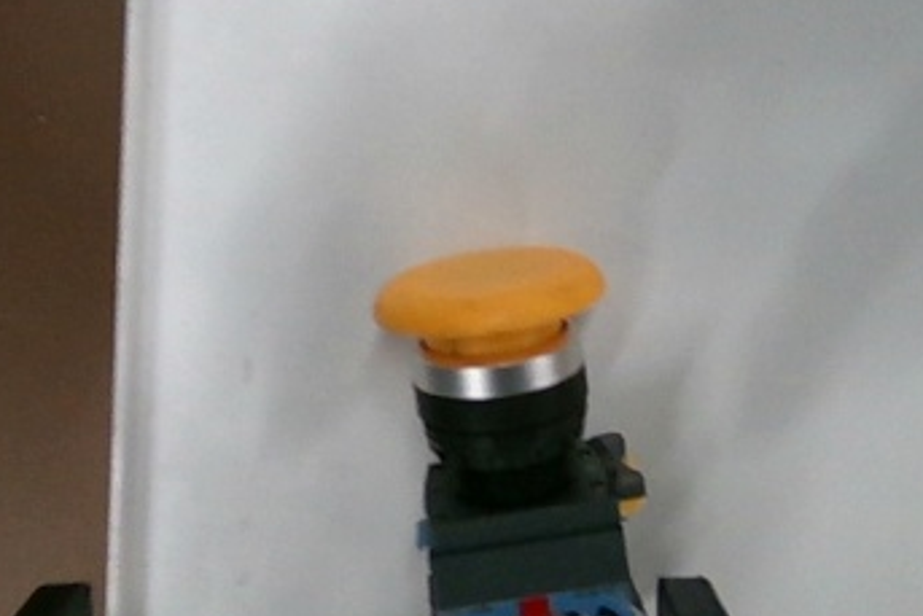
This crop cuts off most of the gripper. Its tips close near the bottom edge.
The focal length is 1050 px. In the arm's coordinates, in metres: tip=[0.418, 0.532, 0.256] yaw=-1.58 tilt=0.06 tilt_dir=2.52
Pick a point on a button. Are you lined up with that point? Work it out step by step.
Button: pixel (509, 464)
Spot straight below the gripper: (399, 466)
Gap right in the picture ≈ 0.022 m
Gap up in the picture ≈ 0.013 m
Picture right, in the arm's axes = (cos(yaw), sin(yaw)) = (cos(-1.58), sin(-1.58)) = (-0.009, -1.000)
Picture up, in the arm's axes = (-sin(yaw), cos(yaw)) = (1.000, -0.009)
Move = gap right * picture right + gap up * picture up = 0.022 * (-0.009, -1.000) + 0.013 * (1.000, -0.009) = (0.013, -0.022) m
Goal = tip + move = (0.418, 0.532) + (0.013, -0.022) = (0.431, 0.510) m
Distance to move = sqrt(0.013^2 + (-0.022)^2) = 0.026 m
Lined up (within 0.02 m)? 0.026 >= 0.02, so no
